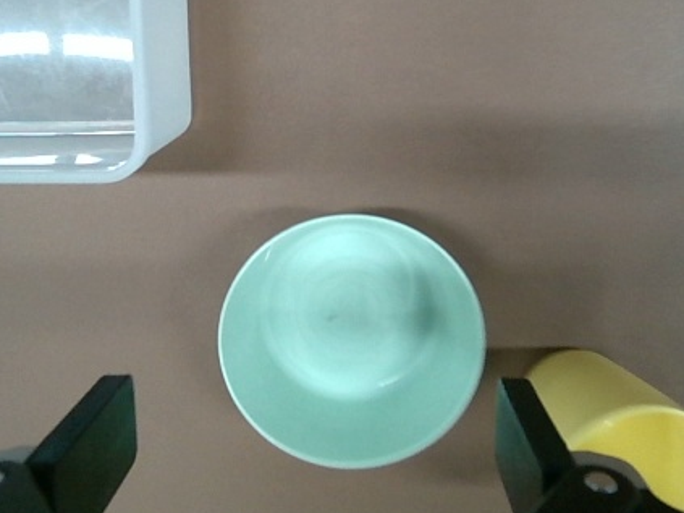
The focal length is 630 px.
Q1. What left-right shift would put the TCP in line with the bowl located at x=353, y=339?
A1. 0.9 centimetres right

Q2. How far ahead of the fingertips is the bowl located at x=353, y=339, measured along the gripper's pointing direction?
A2. Approximately 15.7 centimetres

